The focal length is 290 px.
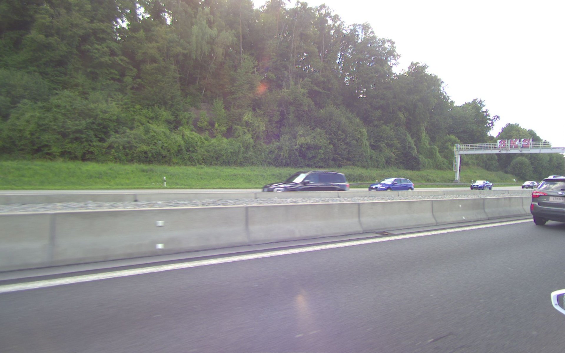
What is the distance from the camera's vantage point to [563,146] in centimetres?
4850

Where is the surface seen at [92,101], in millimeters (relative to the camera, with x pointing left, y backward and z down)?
(24630, -37184, -9497)

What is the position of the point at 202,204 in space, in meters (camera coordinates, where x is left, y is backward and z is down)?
(2.12, -7.47, 0.63)

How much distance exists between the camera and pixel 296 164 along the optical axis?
52258mm

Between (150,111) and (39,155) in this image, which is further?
(150,111)

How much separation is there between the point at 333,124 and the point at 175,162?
3231 cm

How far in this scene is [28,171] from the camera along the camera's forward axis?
26.2 meters

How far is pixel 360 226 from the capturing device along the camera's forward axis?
8.28 metres

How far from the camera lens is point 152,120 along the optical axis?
42934 millimetres

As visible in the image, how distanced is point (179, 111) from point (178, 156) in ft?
31.5

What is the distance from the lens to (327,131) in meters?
59.1

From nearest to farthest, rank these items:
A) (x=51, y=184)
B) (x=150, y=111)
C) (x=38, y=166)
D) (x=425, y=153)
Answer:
1. (x=51, y=184)
2. (x=38, y=166)
3. (x=150, y=111)
4. (x=425, y=153)

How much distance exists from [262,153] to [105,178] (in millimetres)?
25387

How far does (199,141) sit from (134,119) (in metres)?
9.41

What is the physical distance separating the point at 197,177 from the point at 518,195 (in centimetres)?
3011

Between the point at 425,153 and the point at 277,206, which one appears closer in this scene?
the point at 277,206

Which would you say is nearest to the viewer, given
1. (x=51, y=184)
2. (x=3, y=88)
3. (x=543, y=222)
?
(x=543, y=222)

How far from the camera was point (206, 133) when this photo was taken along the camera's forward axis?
47.1m

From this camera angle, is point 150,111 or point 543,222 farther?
point 150,111

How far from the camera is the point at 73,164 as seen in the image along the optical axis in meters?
29.6

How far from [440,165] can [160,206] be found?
8433 centimetres

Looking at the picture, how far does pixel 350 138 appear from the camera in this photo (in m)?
59.0

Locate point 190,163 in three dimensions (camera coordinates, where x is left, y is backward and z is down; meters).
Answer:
(13.48, -41.38, -2.00)
